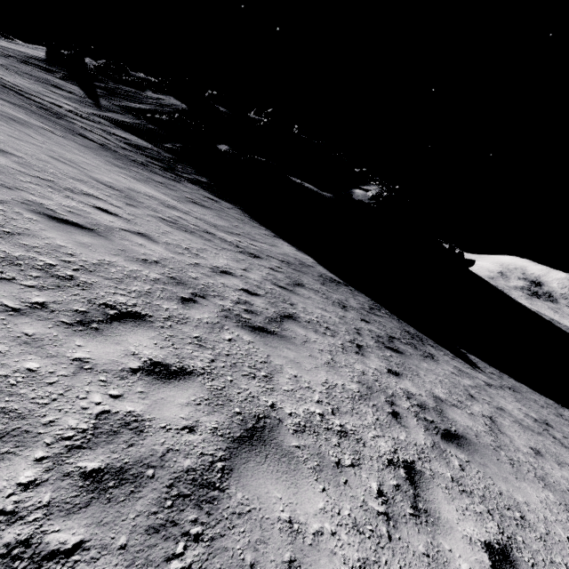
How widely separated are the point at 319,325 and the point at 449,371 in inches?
260

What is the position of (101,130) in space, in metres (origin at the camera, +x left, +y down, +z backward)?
(12.50, -10.56, -19.47)

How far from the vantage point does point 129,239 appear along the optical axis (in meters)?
6.14

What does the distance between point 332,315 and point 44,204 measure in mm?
7860

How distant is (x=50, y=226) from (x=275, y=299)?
16.1 ft

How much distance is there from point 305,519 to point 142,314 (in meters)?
2.99

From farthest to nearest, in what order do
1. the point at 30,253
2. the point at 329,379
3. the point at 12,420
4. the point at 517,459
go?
the point at 517,459 → the point at 329,379 → the point at 30,253 → the point at 12,420

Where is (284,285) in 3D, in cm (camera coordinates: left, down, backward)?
(2, 5, -973)

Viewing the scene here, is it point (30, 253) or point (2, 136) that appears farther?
point (2, 136)

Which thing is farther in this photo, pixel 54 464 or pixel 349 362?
pixel 349 362

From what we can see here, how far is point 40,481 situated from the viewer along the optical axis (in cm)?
167

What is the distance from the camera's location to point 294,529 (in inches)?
85.9

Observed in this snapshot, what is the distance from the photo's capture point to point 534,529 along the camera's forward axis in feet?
12.8

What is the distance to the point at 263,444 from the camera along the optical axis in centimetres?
282

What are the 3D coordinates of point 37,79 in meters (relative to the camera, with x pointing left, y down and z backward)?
(20.62, -17.13, -23.78)

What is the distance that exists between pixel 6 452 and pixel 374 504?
304 centimetres

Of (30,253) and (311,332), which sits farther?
(311,332)

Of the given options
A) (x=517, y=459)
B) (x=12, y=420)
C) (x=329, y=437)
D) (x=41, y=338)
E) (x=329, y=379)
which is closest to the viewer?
(x=12, y=420)

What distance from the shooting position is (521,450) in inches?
263

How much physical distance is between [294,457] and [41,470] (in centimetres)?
204

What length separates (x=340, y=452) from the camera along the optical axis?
331 cm

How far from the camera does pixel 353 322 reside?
397 inches

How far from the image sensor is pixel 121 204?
8461 mm
